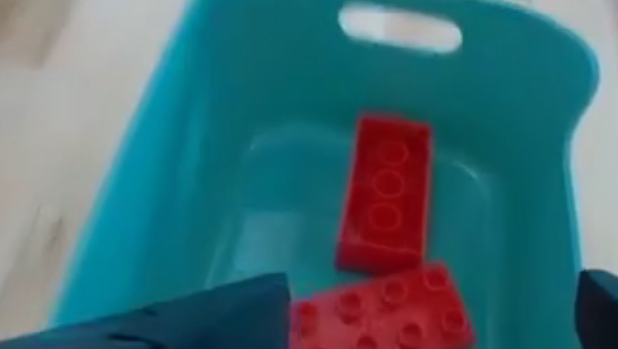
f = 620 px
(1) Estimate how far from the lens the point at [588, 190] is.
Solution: 27.8 centimeters or so.
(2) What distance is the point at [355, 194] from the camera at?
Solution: 24.1 centimeters.
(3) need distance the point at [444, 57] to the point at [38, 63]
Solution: Somewhere around 18.7 centimeters.
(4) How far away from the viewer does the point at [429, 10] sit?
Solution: The camera is 23.2 centimeters from the point at [429, 10].
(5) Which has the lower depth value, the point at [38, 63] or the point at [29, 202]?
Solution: That's the point at [29, 202].
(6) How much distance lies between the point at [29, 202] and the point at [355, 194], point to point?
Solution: I get 12.9 centimeters.
